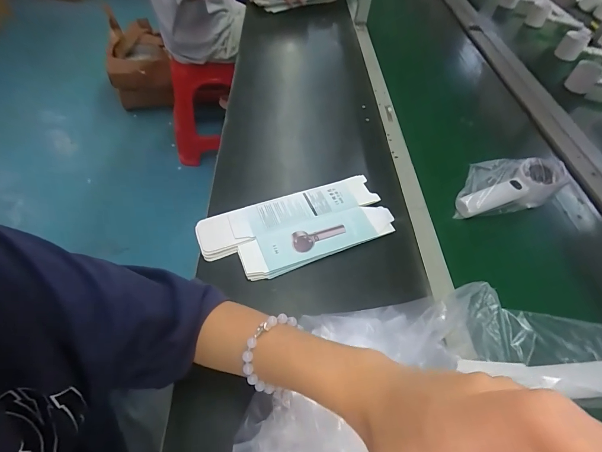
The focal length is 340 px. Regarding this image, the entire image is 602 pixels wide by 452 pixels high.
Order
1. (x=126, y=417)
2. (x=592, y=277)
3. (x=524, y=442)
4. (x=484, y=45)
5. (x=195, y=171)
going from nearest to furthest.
(x=524, y=442)
(x=126, y=417)
(x=592, y=277)
(x=484, y=45)
(x=195, y=171)

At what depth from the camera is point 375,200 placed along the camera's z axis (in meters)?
0.512

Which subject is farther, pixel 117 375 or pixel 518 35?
pixel 518 35

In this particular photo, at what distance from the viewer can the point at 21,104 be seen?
1.524 meters

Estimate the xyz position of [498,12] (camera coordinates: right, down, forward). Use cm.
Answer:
(65.4, -70.9, 111.4)

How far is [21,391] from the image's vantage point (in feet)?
0.800

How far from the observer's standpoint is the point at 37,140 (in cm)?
153.5

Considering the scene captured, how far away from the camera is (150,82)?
56.38 inches

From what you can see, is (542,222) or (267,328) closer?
(267,328)

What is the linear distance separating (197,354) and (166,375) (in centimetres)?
3.4

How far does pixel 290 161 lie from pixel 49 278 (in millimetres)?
420

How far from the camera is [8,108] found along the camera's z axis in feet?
4.994

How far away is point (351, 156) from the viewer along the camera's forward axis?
2.076 feet

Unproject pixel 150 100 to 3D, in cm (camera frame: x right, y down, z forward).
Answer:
(-67.4, -56.0, 149.9)

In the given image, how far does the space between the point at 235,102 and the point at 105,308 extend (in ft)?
1.752

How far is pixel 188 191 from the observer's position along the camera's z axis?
148.7cm

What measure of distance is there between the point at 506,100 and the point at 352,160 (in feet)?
2.519

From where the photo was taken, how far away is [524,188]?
50.6 centimetres

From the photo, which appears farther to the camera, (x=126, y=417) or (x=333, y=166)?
(x=333, y=166)

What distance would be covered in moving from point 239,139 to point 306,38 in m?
0.436

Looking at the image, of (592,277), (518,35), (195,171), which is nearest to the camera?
(592,277)

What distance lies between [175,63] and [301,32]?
584 mm

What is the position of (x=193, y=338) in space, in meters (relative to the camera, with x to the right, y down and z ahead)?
(-0.099, 0.103, 0.308)
